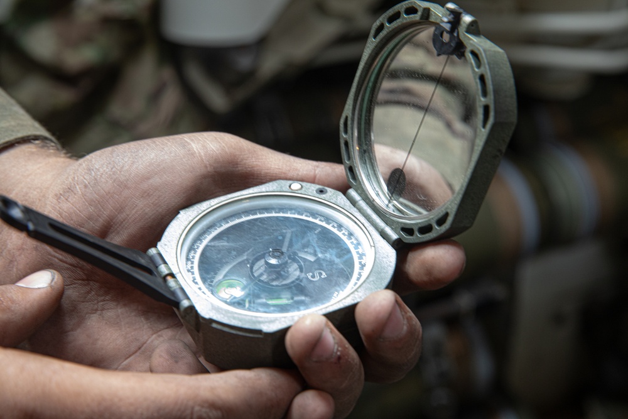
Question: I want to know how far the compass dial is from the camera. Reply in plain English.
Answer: The camera sees the compass dial at a depth of 0.294 m.

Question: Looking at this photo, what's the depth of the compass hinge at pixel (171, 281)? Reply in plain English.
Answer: The distance from the camera to the compass hinge at pixel (171, 281) is 0.269 m.

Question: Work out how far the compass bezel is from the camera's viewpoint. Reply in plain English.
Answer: The compass bezel appears at a camera distance of 0.261 m.

